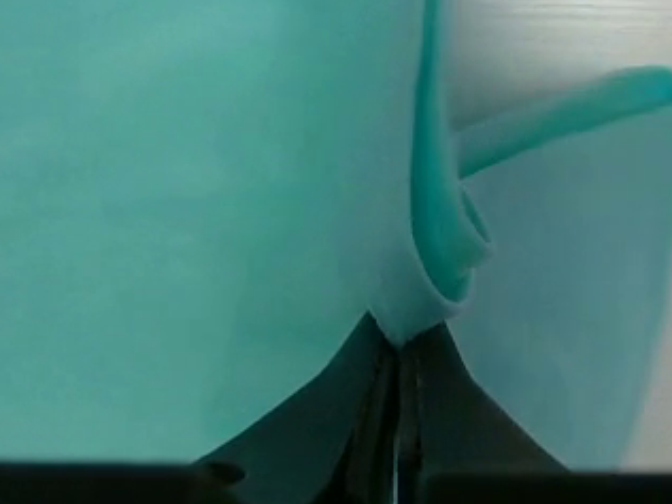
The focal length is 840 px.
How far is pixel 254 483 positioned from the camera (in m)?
0.073

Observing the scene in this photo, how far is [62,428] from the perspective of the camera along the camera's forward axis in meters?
0.342

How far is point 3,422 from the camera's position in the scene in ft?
1.131

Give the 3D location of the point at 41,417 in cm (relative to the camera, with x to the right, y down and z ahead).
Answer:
(-11.4, 6.5, 34.2)

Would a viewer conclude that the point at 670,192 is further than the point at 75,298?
No

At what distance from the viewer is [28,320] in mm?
330

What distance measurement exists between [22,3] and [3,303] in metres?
0.111

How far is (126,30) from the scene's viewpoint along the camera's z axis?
29.1cm

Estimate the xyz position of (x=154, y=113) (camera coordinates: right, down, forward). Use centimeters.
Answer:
(-6.2, -4.8, 29.9)

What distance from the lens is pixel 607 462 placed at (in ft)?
1.018

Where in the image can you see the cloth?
(445, 239)

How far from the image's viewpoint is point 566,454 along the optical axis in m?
0.312

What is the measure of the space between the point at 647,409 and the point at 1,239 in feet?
0.812

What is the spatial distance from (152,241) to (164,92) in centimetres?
5.5

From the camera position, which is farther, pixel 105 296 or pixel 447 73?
pixel 105 296

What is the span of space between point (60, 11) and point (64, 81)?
0.024m

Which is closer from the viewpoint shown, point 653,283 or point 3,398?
point 653,283

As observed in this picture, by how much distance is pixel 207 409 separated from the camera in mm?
332
